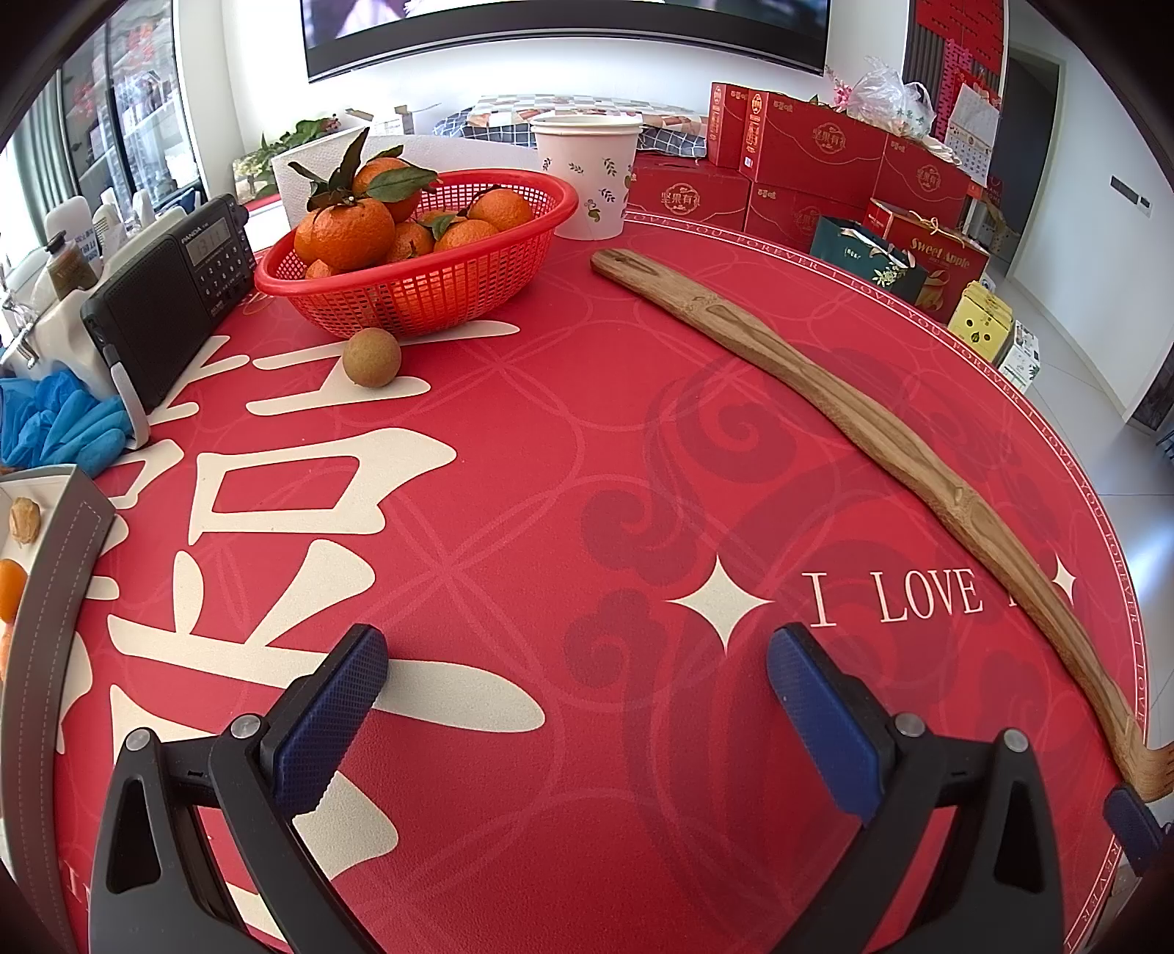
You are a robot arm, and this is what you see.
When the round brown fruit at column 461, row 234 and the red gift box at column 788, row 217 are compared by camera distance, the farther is the red gift box.
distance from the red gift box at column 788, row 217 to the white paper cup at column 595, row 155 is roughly 115 cm
